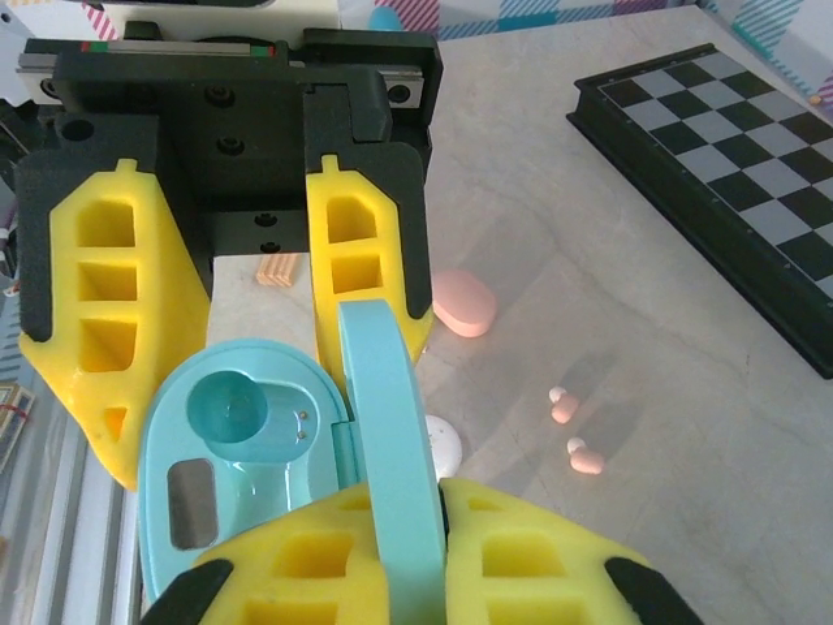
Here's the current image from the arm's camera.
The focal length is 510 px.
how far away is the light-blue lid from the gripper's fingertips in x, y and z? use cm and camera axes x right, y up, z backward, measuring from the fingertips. [-0.4, 2.1, 2.8]
